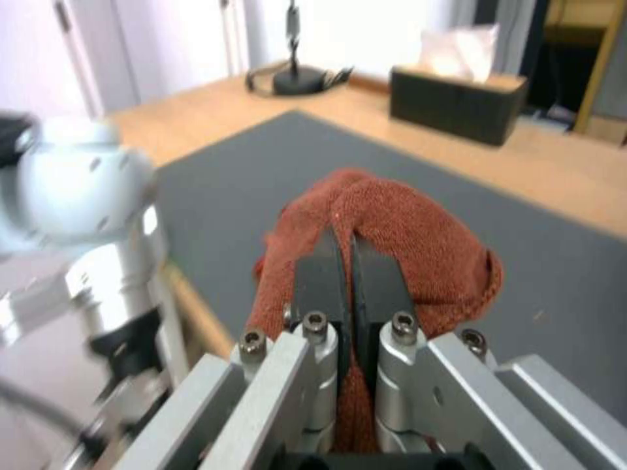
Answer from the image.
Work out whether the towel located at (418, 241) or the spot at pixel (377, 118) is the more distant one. spot at pixel (377, 118)
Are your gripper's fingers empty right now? No, they are pinching a piece of cloth.
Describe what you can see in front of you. My gripper is closed on a reddish-brown cloth over a dark grey mat on a light wooden table. A blurry white and silver piece of robotic equipment is on the left. At the back of the table are a black stand and a dark box with white tissue-like material sticking out of the top.
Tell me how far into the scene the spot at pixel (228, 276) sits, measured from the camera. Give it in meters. 0.360
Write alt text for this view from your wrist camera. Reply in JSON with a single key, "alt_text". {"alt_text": "A robot gripper pinching a reddish-brown cloth above a dark grey mat on a wooden table, with a dark box and a black stand in the background."}
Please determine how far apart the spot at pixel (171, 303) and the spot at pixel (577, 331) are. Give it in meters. 0.399
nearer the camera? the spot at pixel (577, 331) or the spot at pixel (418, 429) spot at pixel (418, 429)
